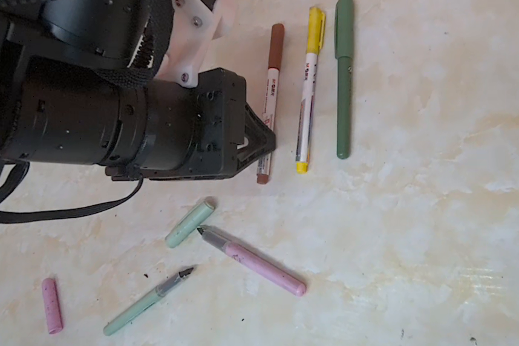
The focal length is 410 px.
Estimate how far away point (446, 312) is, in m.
0.273
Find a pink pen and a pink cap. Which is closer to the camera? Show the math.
Pink pen: at (213, 237), depth ≈ 36.8 cm
Pink cap: at (48, 282), depth ≈ 46.4 cm
Depths: 36.8 < 46.4
Closer: pink pen
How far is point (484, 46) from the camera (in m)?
0.298
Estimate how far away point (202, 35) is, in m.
0.287
